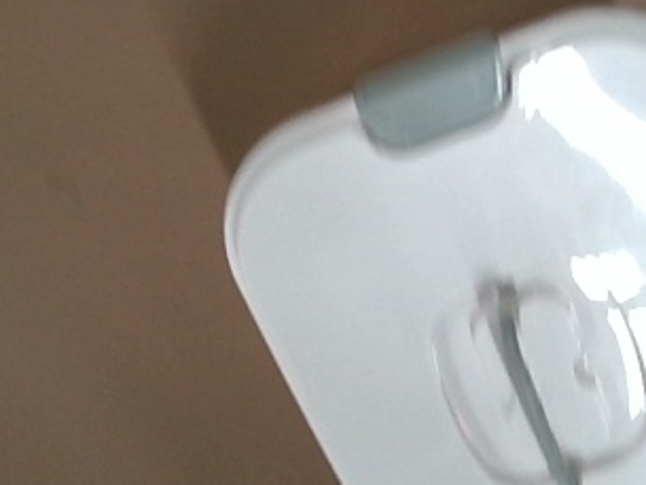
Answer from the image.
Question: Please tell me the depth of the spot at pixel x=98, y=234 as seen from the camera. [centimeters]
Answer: 55.8 cm

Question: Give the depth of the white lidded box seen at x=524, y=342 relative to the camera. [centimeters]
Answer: 39.0 cm

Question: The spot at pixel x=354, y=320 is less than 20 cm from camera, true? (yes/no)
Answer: no

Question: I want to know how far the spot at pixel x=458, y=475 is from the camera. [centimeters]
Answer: 42.6 cm

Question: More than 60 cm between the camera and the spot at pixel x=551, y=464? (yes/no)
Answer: no

